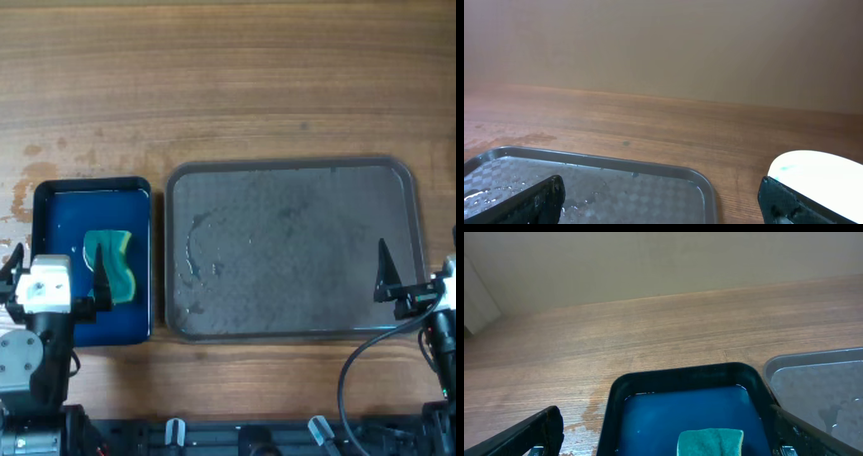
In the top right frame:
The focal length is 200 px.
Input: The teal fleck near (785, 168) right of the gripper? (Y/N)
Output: Y
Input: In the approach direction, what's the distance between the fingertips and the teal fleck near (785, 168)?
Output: 19.9 centimeters
